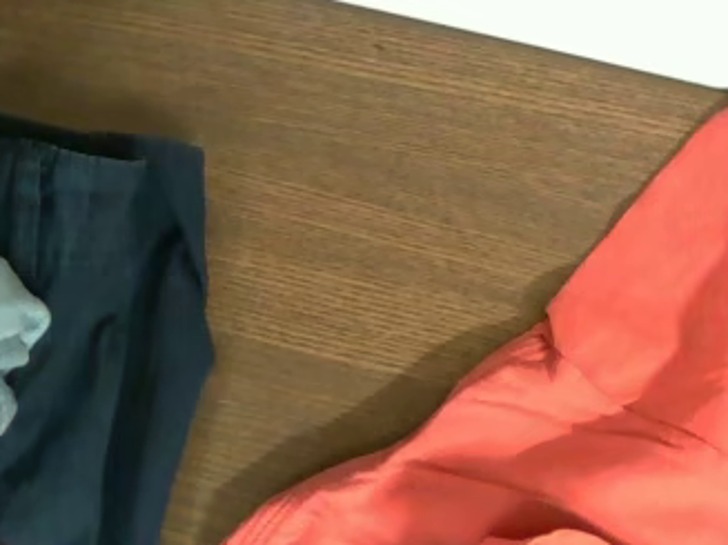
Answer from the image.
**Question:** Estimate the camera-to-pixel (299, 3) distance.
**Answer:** 12.4 inches.

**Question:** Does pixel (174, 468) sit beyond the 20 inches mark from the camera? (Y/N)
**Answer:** N.

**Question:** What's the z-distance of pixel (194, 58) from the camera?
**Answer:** 12.1 inches.

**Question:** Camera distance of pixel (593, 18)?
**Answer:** 12.3 inches.

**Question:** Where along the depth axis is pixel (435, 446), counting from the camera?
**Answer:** 10.6 inches.

